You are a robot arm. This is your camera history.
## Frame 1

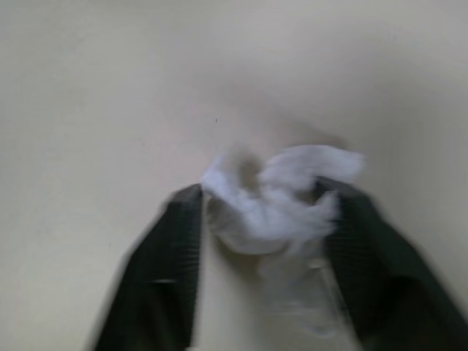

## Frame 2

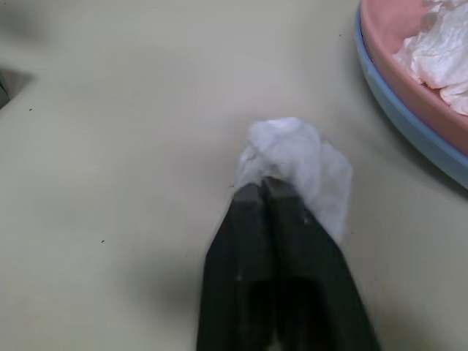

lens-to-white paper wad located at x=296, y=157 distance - 9.3 cm
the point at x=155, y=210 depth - 11.6 cm
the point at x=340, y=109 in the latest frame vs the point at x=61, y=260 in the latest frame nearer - the point at x=61, y=260 in the latest frame
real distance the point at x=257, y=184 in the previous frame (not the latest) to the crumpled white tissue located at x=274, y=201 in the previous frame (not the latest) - 1.5 cm
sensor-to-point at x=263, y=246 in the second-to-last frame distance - 9.0 cm
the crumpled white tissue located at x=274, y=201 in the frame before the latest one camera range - 9.3 cm
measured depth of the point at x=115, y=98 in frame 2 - 15.5 cm
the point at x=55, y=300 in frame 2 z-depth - 9.8 cm
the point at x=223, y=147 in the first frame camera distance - 11.8 cm
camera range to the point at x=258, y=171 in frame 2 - 9.7 cm
